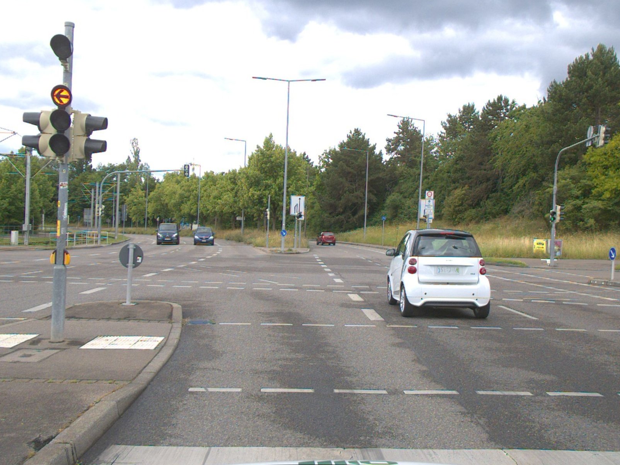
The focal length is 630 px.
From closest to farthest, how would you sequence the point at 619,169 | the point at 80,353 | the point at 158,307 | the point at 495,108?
the point at 80,353 < the point at 158,307 < the point at 619,169 < the point at 495,108

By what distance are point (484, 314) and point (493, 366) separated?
3995 millimetres

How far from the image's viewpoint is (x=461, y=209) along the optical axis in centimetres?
7121

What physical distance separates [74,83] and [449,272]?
6597 millimetres

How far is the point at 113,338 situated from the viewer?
843 centimetres

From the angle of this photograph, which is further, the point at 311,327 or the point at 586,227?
the point at 586,227

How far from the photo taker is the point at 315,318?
429 inches

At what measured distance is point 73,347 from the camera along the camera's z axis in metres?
7.89

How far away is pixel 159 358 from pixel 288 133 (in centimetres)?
3639

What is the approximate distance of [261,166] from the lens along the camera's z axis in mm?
62625

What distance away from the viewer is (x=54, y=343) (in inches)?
314

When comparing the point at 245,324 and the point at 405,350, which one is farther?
the point at 245,324

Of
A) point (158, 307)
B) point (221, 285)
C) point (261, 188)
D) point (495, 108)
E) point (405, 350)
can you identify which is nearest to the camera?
point (405, 350)

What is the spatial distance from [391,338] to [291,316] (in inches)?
104

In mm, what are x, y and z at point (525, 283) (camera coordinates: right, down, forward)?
(6969, 1559, 20164)

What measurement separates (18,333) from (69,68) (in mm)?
3555

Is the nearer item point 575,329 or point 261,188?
point 575,329

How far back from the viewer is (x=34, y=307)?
11.5m

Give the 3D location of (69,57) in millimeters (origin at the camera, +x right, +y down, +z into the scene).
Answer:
(-2963, -2058, 7715)

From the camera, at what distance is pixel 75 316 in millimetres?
10123

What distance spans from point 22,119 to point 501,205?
65.8 m

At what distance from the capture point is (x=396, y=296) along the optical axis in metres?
12.6

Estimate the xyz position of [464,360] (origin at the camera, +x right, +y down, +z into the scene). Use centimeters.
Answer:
(185, 146, 752)
